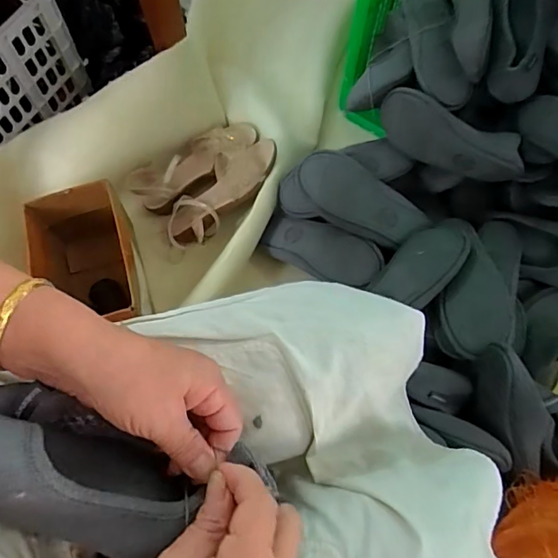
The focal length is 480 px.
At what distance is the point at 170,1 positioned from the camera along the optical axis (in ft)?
2.364

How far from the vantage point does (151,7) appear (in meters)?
0.732

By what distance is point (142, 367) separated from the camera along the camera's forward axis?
28.1 centimetres

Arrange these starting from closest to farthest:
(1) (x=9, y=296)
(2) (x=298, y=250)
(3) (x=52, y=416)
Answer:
(1) (x=9, y=296)
(3) (x=52, y=416)
(2) (x=298, y=250)

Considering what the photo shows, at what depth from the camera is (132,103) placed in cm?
80.8

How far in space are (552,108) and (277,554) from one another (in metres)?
0.752

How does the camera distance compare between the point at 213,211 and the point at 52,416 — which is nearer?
the point at 52,416

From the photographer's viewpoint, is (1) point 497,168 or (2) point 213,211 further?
(2) point 213,211

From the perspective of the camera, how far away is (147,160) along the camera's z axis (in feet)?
2.875

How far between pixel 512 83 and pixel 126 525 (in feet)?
2.431

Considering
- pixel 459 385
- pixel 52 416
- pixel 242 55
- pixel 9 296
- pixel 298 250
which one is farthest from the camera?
pixel 242 55

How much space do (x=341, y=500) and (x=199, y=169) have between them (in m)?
0.665

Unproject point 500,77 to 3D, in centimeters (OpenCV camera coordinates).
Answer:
(32.2, -29.3, 69.7)

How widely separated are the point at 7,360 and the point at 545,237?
79.2 cm

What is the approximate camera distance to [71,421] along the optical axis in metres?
0.328

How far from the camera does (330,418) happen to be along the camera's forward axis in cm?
36.8

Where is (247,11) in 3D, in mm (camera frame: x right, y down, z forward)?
(-66, -551, 985)

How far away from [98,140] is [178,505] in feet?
2.309

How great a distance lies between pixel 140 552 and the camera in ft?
0.949

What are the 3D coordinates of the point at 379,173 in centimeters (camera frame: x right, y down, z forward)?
(16.4, -17.3, 78.7)

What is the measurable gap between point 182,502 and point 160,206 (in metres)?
0.668

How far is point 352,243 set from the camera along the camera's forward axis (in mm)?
784

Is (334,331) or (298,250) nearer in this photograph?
(334,331)
